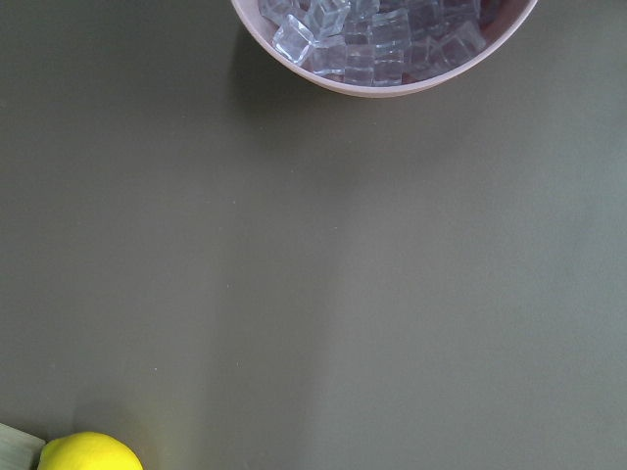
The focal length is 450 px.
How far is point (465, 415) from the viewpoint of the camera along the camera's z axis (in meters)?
0.358

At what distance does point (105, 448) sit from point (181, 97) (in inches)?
11.53

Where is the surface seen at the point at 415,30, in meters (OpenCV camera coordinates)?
(0.068, -0.136, 0.304)

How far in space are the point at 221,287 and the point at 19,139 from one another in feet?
0.728

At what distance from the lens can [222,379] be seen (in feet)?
1.246

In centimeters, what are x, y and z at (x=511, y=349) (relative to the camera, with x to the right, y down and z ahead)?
(15.3, 9.0, 35.2)

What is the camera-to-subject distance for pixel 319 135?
0.365 metres

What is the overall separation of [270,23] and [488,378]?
310 mm

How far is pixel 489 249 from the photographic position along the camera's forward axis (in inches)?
13.88

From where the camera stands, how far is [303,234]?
369mm

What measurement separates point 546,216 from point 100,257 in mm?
365

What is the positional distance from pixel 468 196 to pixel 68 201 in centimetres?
33.5

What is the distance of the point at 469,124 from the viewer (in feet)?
1.155

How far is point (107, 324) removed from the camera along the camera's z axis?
1.279ft

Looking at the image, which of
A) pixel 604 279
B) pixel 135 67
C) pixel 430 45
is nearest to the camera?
pixel 430 45

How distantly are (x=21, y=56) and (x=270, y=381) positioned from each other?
1.161 ft

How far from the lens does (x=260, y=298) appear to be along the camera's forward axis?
374 millimetres

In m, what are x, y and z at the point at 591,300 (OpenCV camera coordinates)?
(0.211, 0.051, 0.345)

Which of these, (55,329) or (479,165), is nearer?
(479,165)

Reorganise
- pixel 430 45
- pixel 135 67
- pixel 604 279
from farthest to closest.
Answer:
pixel 135 67
pixel 604 279
pixel 430 45

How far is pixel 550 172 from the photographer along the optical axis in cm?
34.6

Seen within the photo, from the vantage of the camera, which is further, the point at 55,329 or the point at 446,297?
the point at 55,329

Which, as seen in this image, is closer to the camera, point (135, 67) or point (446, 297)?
point (446, 297)
